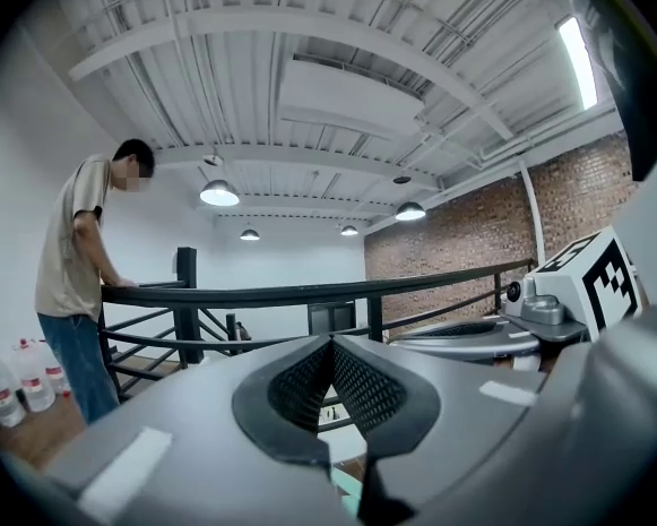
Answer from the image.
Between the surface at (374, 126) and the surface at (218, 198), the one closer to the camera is the surface at (374, 126).
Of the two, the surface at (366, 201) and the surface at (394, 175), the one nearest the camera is the surface at (394, 175).
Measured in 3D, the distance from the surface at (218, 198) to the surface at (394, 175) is 9.1 feet.
